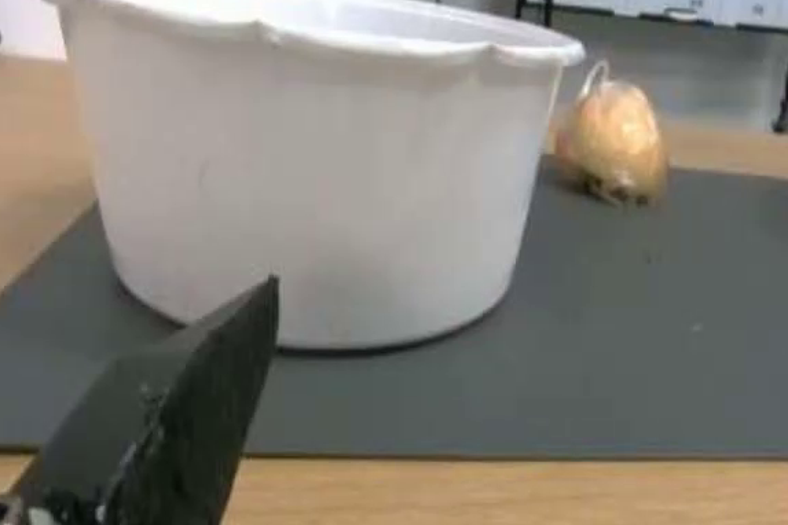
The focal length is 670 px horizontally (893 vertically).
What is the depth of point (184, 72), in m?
0.218
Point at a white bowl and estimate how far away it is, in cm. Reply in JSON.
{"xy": [338, 142], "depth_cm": 23.4}
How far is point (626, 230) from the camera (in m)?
0.456
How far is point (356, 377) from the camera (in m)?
0.273
